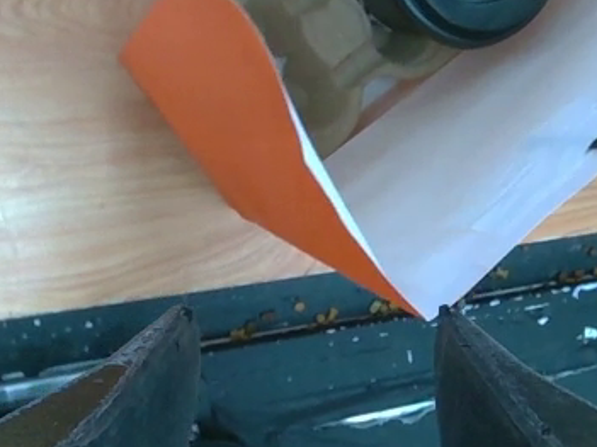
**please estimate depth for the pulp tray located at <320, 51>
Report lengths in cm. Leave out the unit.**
41.1

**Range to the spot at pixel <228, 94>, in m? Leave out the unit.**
0.222

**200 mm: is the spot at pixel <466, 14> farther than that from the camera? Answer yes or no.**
Yes.

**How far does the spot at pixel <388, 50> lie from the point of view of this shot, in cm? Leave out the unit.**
41.8

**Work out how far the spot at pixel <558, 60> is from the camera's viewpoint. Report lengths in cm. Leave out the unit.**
30.3

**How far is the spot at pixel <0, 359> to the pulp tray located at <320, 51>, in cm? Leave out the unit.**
26.1

